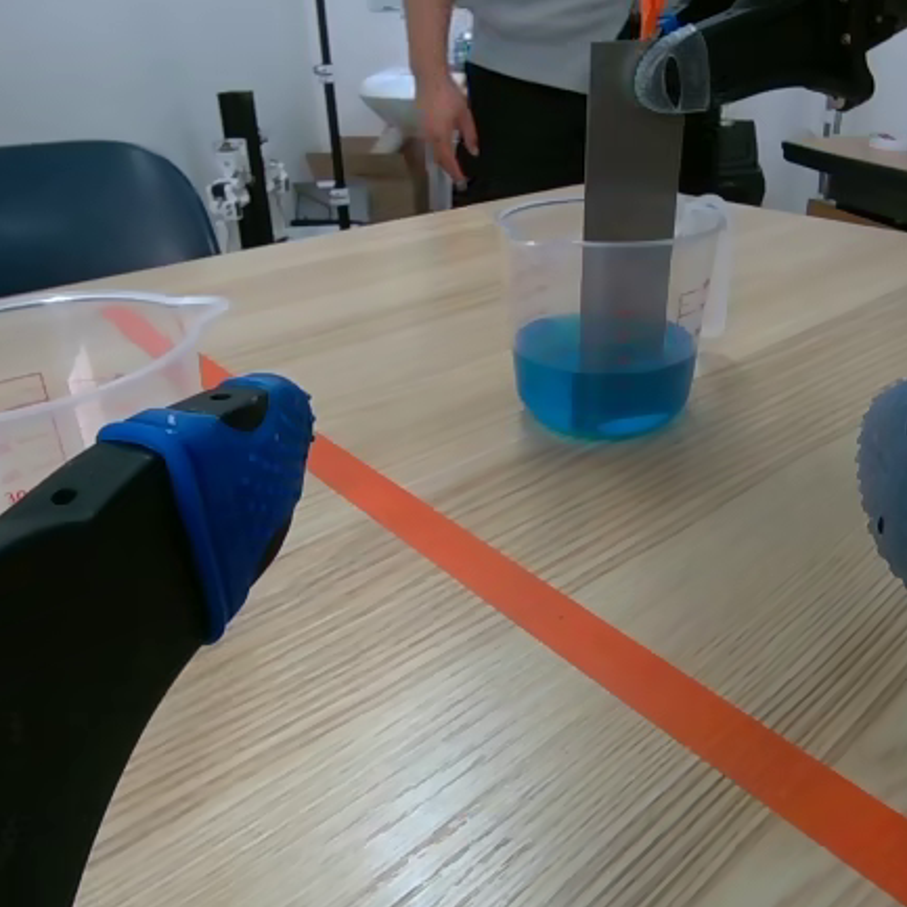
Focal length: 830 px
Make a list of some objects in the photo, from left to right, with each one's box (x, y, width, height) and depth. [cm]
- cardboard box: [306, 136, 123, 86]; 255.0 cm
- white sink: [360, 67, 105, 69]; 230.7 cm
- clear plastic measuring cup: [499, 197, 232, 241]; 32.0 cm

